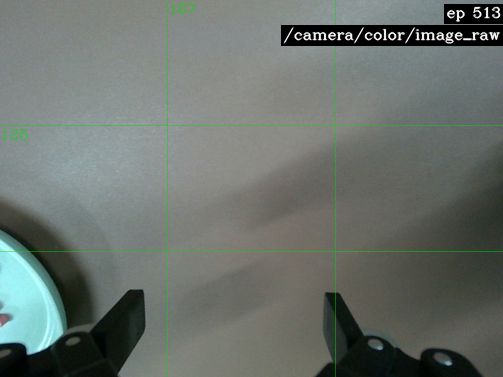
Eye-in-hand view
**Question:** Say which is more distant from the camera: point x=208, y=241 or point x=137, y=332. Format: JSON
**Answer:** {"estimate": "point x=208, y=241"}

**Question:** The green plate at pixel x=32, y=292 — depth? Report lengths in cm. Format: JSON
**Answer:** {"estimate_cm": 25}

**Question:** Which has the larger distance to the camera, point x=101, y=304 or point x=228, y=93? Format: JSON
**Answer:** {"estimate": "point x=101, y=304"}

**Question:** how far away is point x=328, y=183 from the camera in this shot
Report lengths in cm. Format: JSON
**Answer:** {"estimate_cm": 23}

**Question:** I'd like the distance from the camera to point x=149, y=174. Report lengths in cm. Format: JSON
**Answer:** {"estimate_cm": 23}

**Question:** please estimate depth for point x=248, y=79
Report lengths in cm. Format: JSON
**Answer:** {"estimate_cm": 22}

